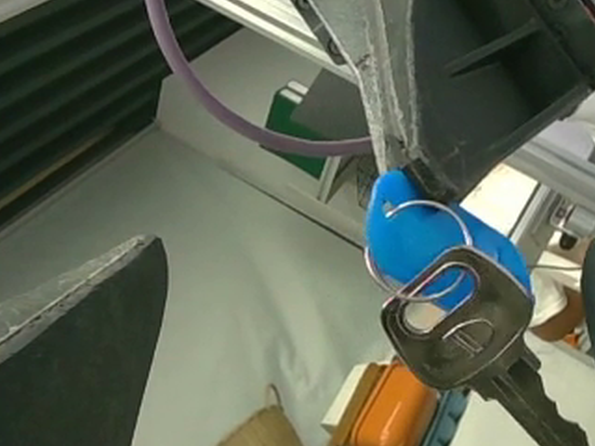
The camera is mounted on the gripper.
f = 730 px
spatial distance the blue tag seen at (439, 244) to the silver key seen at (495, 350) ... 2cm
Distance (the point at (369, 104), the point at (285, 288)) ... 302cm
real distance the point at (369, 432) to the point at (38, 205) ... 178cm
